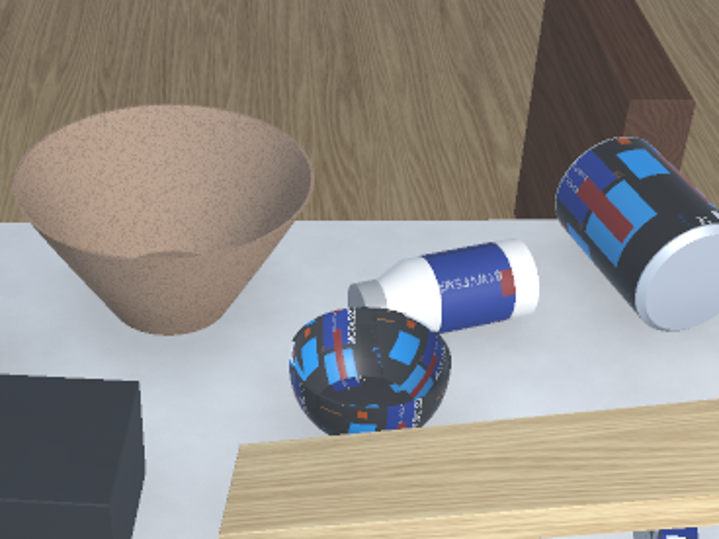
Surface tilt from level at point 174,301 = 60°
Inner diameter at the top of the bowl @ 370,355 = 8 centimeters
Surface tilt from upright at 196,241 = 31°
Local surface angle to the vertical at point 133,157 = 29°
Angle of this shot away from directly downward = 55°
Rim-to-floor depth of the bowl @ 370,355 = 4 centimeters
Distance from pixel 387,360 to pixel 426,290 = 5 centimeters
